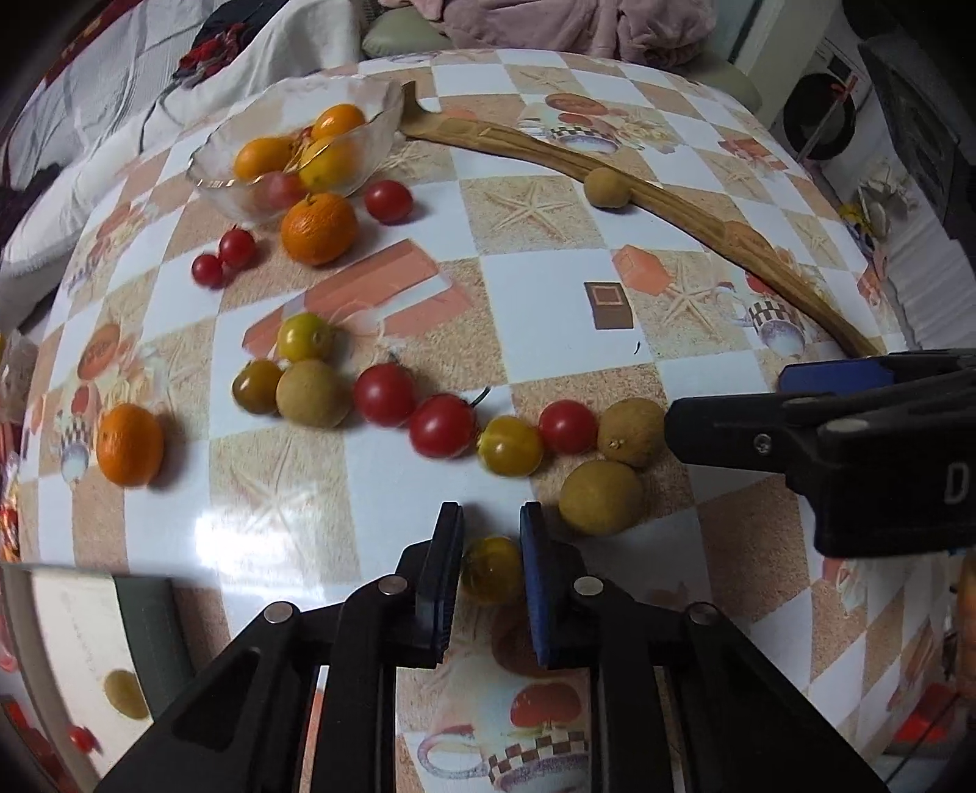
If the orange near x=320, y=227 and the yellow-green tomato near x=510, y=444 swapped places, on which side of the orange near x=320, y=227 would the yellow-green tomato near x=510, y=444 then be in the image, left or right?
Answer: left
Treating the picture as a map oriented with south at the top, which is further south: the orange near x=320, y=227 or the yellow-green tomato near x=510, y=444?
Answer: the orange
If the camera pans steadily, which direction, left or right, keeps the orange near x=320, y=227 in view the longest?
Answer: left
